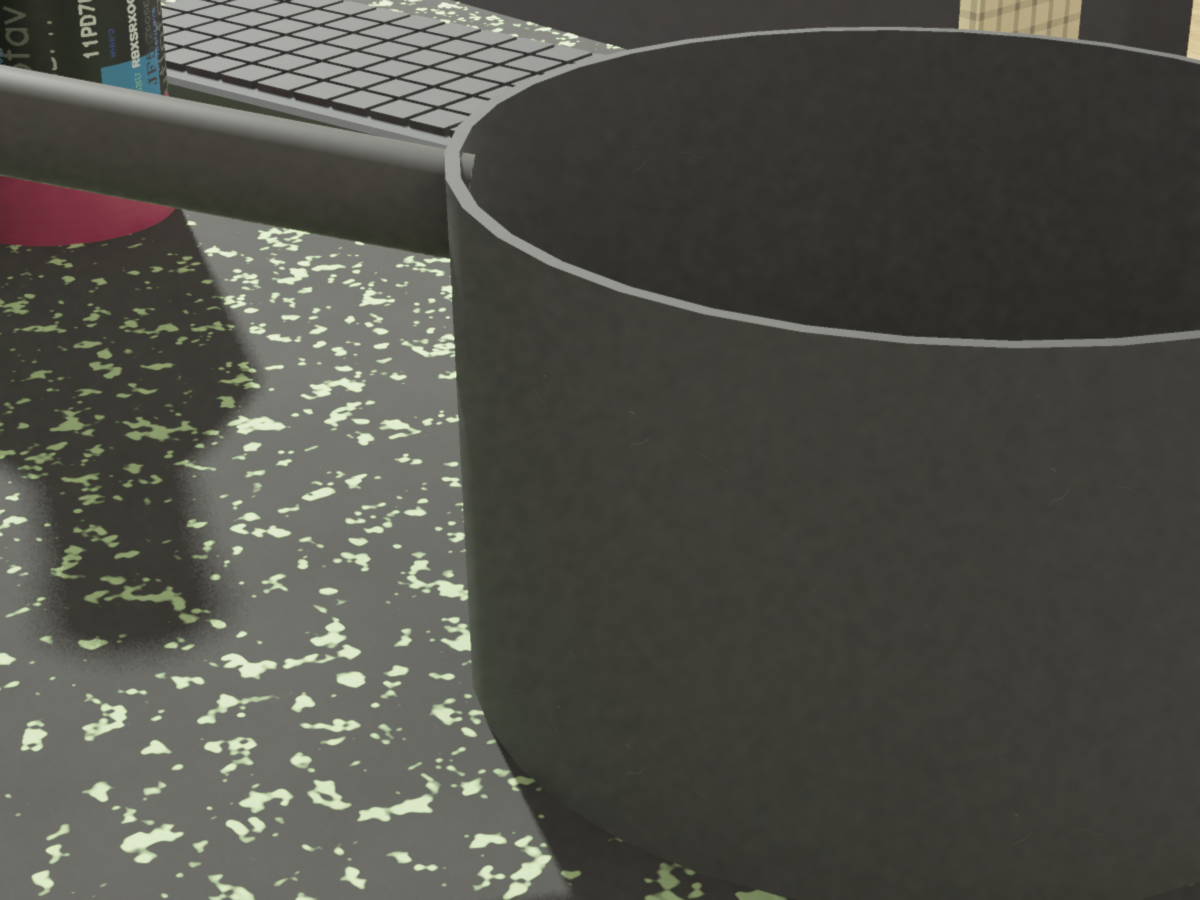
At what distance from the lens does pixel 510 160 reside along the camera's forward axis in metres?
0.50

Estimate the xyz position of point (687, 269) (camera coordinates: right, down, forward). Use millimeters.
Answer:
(21, -44, 555)

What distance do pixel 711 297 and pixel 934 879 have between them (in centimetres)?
19.0

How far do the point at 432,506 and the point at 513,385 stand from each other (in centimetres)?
15.2

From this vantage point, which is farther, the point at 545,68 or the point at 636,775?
the point at 545,68

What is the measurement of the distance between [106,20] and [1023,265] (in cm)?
31.7

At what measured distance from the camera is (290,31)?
91.5 centimetres

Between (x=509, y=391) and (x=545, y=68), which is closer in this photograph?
(x=509, y=391)

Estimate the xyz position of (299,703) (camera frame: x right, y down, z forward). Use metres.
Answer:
(-0.064, 0.054, 0.484)

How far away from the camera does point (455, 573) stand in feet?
1.76

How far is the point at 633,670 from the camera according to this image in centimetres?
42.0

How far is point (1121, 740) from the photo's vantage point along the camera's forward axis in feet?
1.33

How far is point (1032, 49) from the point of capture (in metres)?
0.54

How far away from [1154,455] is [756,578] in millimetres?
71

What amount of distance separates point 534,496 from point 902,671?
0.256 ft

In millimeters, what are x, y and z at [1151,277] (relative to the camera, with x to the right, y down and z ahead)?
(132, -41, 543)

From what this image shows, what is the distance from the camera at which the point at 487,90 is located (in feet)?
2.77

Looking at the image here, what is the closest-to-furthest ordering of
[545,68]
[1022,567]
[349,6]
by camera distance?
1. [1022,567]
2. [545,68]
3. [349,6]

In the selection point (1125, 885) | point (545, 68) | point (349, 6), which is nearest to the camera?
point (1125, 885)

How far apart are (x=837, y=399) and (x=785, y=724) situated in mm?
66

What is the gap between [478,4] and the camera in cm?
334.7

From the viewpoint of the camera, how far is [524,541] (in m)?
0.43

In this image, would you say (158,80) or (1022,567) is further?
(158,80)
